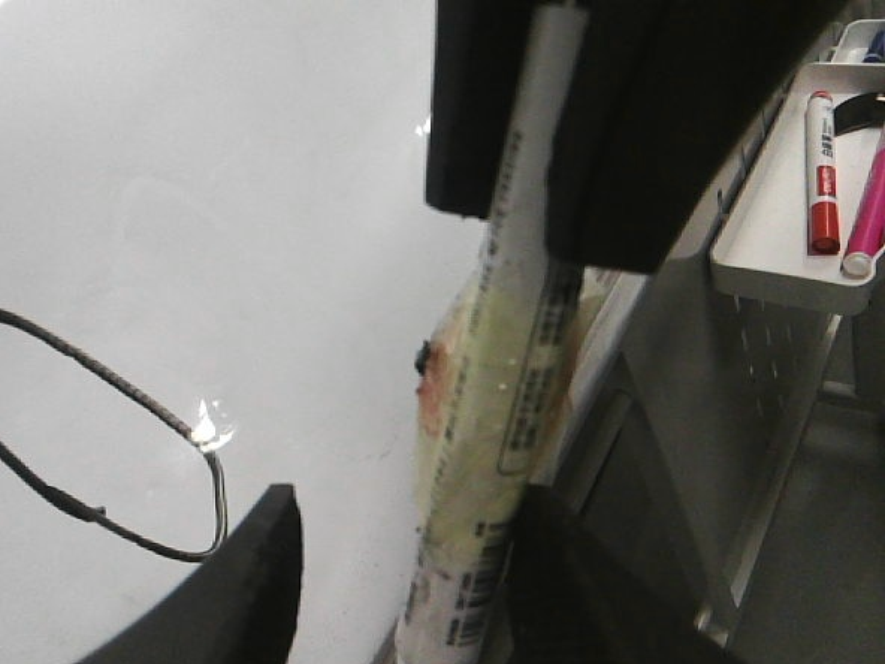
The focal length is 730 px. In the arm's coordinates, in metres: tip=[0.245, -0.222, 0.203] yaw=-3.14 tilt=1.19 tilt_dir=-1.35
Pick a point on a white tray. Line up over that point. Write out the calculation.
White tray: at (781, 254)
Where the gripper would land: (420, 554)
Error right in the picture ≈ 0.117 m
Error up in the picture ≈ 0.286 m
Picture right, in the arm's axes = (cos(yaw), sin(yaw)) = (cos(-3.14), sin(-3.14)) = (-1.000, -0.002)
Picture up, in the arm's axes = (-sin(yaw), cos(yaw)) = (0.002, -1.000)
Move = error right × picture right + error up × picture up = 0.117 × (-1.000, -0.002) + 0.286 × (0.002, -1.000) = (-0.116, -0.286) m
Target = tip + move = (0.245, -0.222) + (-0.116, -0.286) = (0.129, -0.508) m
Length of the move = √((-0.116)² + (-0.286)²) = 0.309 m
Lined up to begin with (within 0.02 m)? 0.309 ≥ 0.02, so no
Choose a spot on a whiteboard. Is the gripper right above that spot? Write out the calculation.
Whiteboard: at (226, 196)
Where the gripper would land: (420, 554)
Error right in the picture ≈ -0.061 m
Error up in the picture ≈ 0.127 m
Picture right, in the arm's axes = (cos(yaw), sin(yaw)) = (cos(-3.14), sin(-3.14)) = (-1.000, -0.002)
Picture up, in the arm's axes = (-sin(yaw), cos(yaw)) = (0.002, -1.000)
Move = error right × picture right + error up × picture up = -0.061 × (-1.000, -0.002) + 0.127 × (0.002, -1.000) = (0.061, -0.127) m
Target = tip + move = (0.245, -0.222) + (0.061, -0.127) = (0.306, -0.349) m
Length of the move = √(0.061² + (-0.127)²) = 0.141 m
Lined up (within 0.02 m)? 0.141 ≥ 0.02, so no
